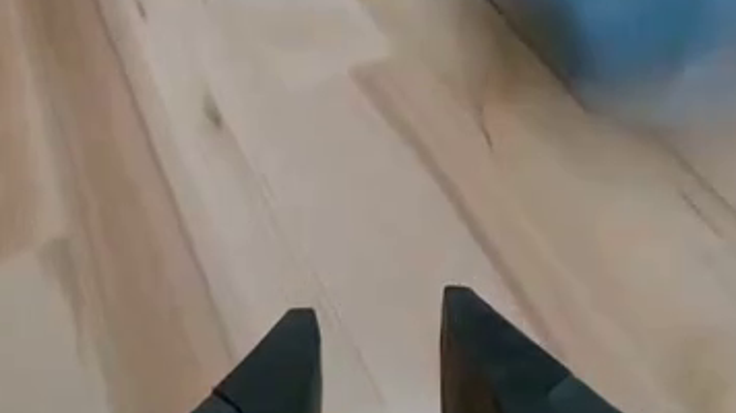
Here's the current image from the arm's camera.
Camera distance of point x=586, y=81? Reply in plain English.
The distance between the lens and point x=586, y=81 is 0.230 m.
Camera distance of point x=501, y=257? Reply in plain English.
The distance between the lens and point x=501, y=257 is 0.197 m.
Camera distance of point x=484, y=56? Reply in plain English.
The distance between the lens and point x=484, y=56 is 0.249 m.
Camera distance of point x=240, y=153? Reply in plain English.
The distance between the lens and point x=240, y=153 is 0.222 m.
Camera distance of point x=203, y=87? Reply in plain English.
The distance between the lens and point x=203, y=87 is 0.242 m.
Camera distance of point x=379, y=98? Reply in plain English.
The distance between the lens and point x=379, y=98 is 0.237 m.
